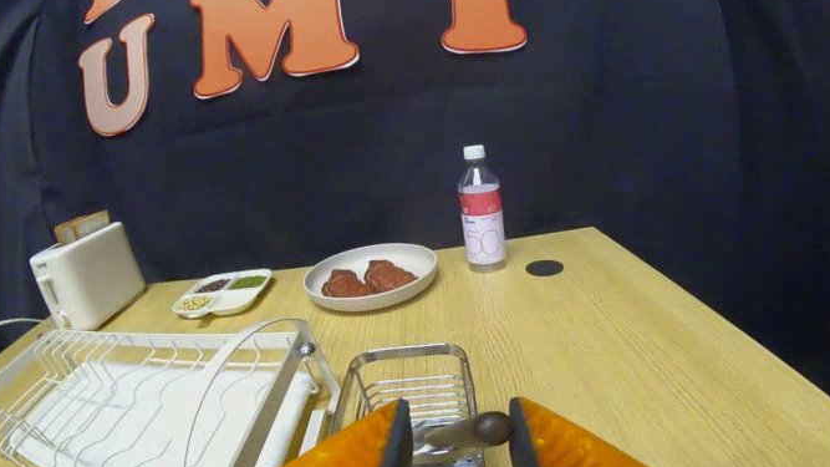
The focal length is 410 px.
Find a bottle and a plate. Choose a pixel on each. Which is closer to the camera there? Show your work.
Bottle: at (479, 186), depth ≈ 54.3 cm
Plate: at (413, 257), depth ≈ 61.3 cm
Depths: 54.3 < 61.3
Closer to the camera: bottle
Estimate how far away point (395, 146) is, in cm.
70.3
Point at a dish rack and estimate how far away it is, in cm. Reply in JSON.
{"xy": [137, 419], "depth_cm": 25.6}
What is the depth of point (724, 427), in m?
0.219
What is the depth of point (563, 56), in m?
0.660
